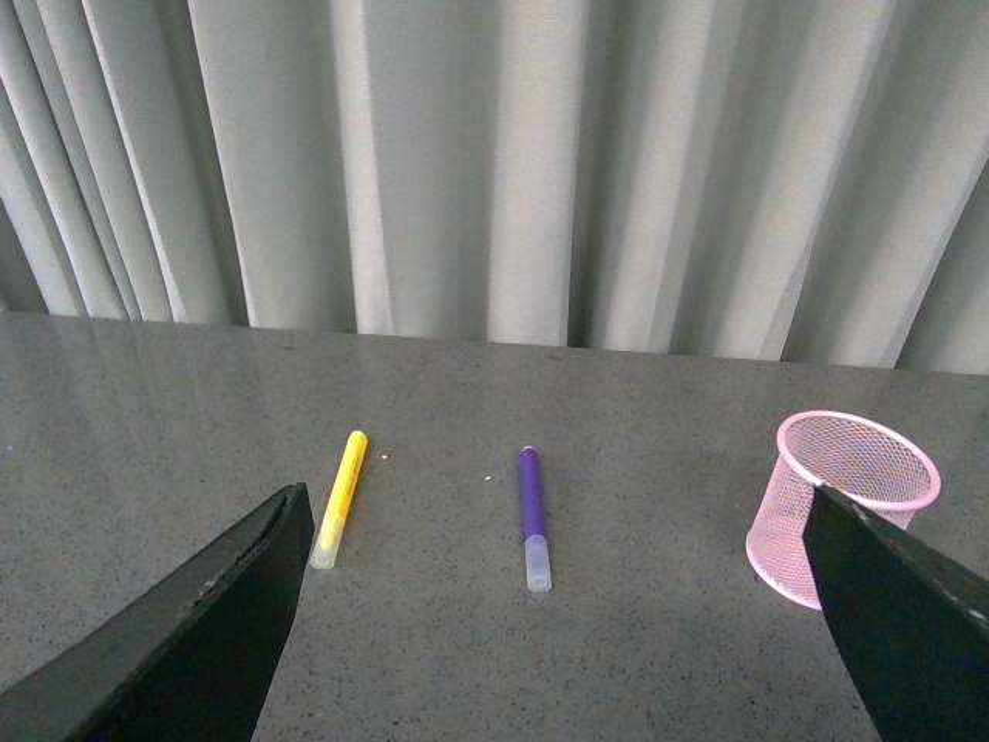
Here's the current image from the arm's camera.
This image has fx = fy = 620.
**Question:** Tell me whether the cup at column 784, row 523 is left or right of the end effector.
A: right B: left
**Answer:** A

**Question:** What forward advance puts the fingertips level with the cup at column 784, row 523?
A: 37.9 centimeters B: 21.0 centimeters C: 11.6 centimeters D: 68.5 centimeters
**Answer:** B

**Question:** Please find the distance between the purple pen at column 532, row 517 and the gripper's fingertips.
A: 9.7 centimeters B: 22.4 centimeters C: 14.7 centimeters D: 33.9 centimeters
**Answer:** D

